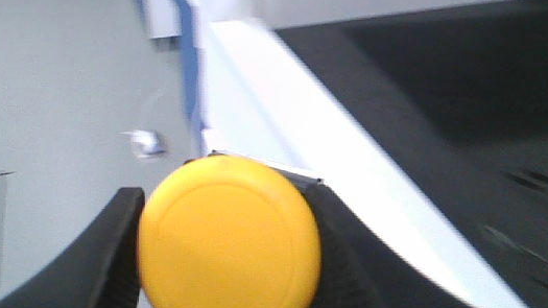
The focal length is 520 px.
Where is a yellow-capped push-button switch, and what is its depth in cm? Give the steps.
Location: (230, 238)
Opposite edges: (139, 253), (319, 253)
Span in the image = 319 - 139 = 180 px
True span ≈ 3.5 cm
Distance from the camera = focal length * true span / span in the image = 520 * 3.5 / 180 = 10.1 cm
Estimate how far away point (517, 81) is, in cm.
58.3
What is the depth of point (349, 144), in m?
0.446
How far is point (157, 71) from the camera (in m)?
2.258
